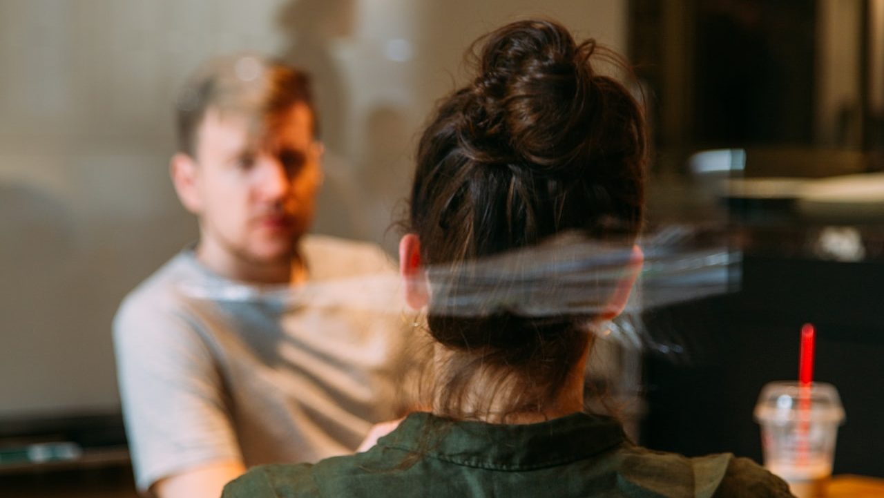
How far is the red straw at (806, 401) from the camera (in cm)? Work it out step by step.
Edge pixels: (808, 322), (801, 462)
Actual span ≈ 15.5 cm
Span in pixels = √((808 − 801)² + (462 − 322)²) = 140 px
Focal length ≈ 2500 px
Depth = focal length × actual span / span in pixels = 2500 × 15.5 / 140 = 276.8 cm
